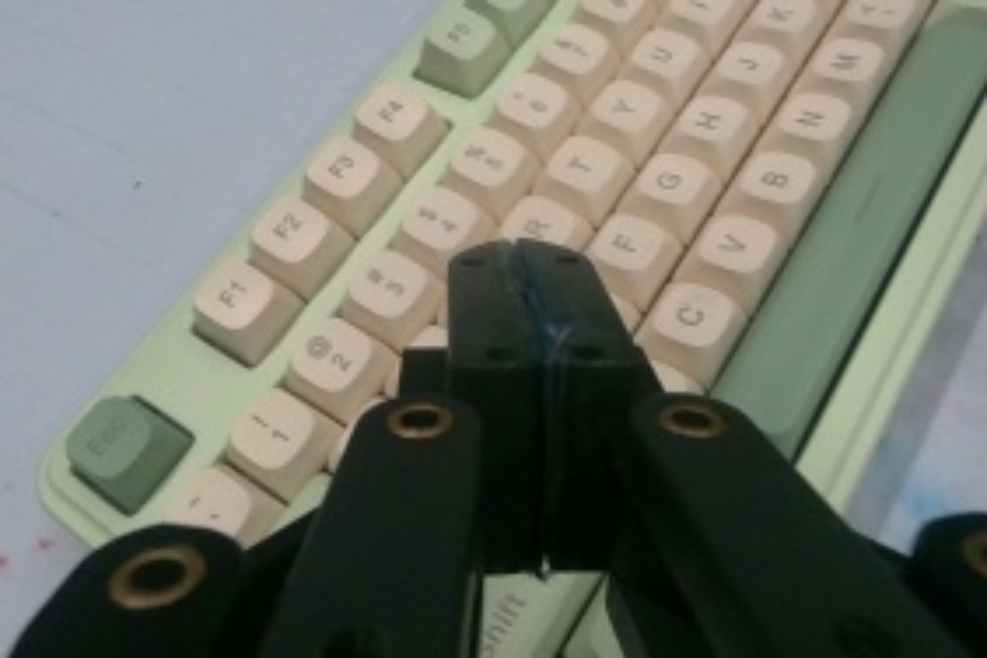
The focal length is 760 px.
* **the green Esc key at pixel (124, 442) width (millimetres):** 19
